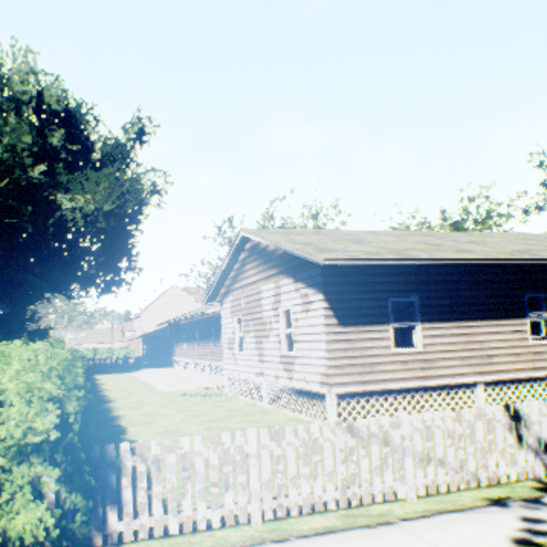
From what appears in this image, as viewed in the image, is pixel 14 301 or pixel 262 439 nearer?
pixel 262 439

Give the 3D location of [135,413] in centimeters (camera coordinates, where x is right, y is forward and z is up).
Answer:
(-519, 1745, -525)

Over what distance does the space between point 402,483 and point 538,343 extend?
1118 centimetres

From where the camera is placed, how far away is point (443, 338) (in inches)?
601

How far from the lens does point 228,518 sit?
21.0ft

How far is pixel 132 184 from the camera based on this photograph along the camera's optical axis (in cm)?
3927

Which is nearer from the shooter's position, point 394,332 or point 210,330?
point 394,332

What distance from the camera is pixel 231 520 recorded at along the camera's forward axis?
6.40m

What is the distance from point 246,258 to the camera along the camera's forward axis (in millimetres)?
19782

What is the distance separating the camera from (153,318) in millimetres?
71257

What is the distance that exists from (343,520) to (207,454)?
211 cm

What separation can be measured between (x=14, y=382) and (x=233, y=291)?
16013mm

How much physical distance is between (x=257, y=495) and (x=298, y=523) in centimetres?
68

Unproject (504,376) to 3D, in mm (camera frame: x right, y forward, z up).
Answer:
(6991, 15783, -3235)

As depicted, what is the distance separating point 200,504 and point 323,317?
8177mm

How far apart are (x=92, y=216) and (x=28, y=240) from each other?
20.8 ft

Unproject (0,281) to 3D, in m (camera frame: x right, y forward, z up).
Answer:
(-24.70, 41.59, -0.79)

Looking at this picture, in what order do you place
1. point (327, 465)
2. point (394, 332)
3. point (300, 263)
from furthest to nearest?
point (394, 332), point (300, 263), point (327, 465)

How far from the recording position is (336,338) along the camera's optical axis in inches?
547

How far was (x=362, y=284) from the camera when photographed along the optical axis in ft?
47.5

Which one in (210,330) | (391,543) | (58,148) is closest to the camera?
(391,543)

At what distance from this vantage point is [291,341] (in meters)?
24.2

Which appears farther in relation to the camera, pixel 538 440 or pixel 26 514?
pixel 538 440
